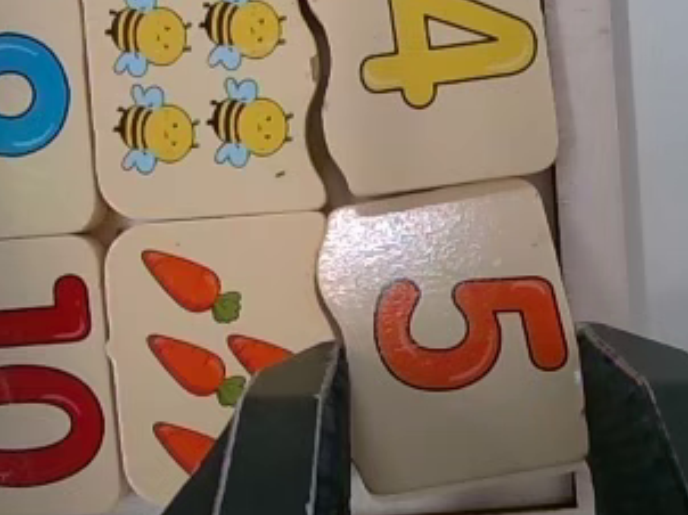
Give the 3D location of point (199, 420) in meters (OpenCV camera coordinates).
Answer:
(-0.018, 0.020, 0.111)

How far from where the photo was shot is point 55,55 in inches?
4.35

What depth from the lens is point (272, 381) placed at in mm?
90

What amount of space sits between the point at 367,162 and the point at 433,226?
0.037ft

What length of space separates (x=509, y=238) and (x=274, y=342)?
3.1 cm

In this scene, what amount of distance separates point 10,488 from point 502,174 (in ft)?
0.239

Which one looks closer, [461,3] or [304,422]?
[304,422]

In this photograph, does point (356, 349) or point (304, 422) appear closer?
point (304, 422)

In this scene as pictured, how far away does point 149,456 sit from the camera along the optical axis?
111 mm

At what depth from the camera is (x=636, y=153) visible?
11.1 centimetres

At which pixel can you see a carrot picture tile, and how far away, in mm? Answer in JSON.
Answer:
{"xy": [206, 358], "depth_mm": 110}

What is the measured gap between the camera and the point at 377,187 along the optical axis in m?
0.109

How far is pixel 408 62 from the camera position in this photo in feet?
0.354

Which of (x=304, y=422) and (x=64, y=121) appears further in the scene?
(x=64, y=121)

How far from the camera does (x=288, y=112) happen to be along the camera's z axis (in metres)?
0.109

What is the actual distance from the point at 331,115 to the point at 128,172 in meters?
0.026

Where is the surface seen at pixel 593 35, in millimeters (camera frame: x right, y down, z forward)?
(31, -27, 110)

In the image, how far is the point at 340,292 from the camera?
107 millimetres
